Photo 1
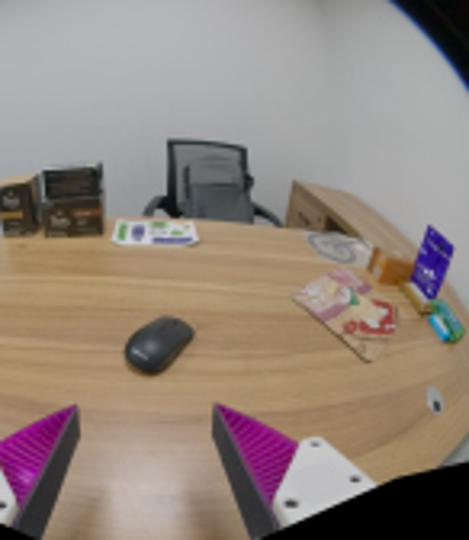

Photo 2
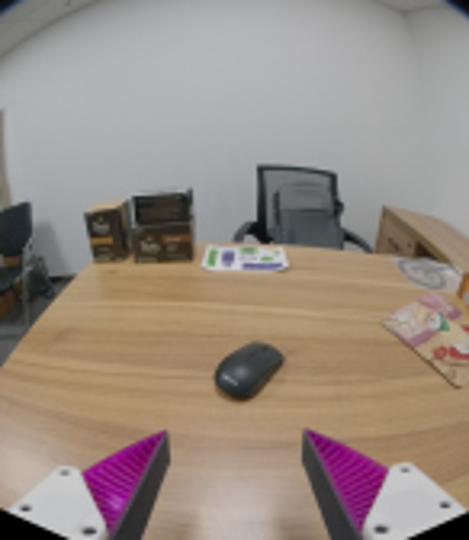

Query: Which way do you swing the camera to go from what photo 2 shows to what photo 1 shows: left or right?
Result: right
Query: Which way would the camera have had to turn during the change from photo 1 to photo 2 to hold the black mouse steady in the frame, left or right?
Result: right
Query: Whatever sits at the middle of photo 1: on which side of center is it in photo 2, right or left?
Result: right
